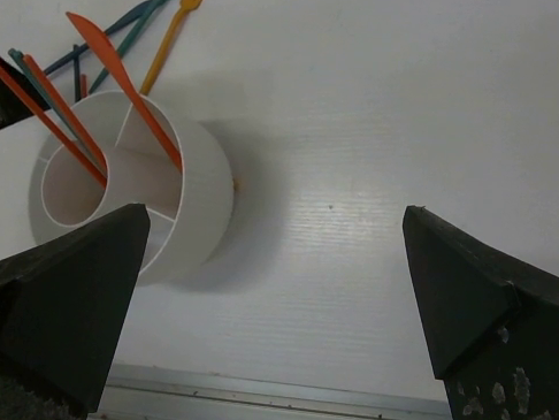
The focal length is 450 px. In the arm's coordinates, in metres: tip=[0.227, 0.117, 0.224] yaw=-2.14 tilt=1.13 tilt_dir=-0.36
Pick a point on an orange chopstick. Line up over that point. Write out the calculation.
Orange chopstick: pixel (92, 170)
Where the gripper would land: (397, 240)
Offset right in the image ≈ -0.194 m
Offset up in the image ≈ 0.048 m
Image right, in the arm's axes = (cos(yaw), sin(yaw)) = (cos(-2.14), sin(-2.14)) = (-0.539, -0.842)
Image up, in the arm's axes = (-sin(yaw), cos(yaw)) = (0.842, -0.539)
Move = offset right × image right + offset up × image up = -0.194 × (-0.539, -0.842) + 0.048 × (0.842, -0.539) = (0.145, 0.137) m
Goal = tip + move = (0.227, 0.117) + (0.145, 0.137) = (0.372, 0.254) m
Length of the move = √(0.145² + 0.137²) = 0.199 m
Lined up to begin with (within 0.02 m)? 0.199 ≥ 0.02, so no
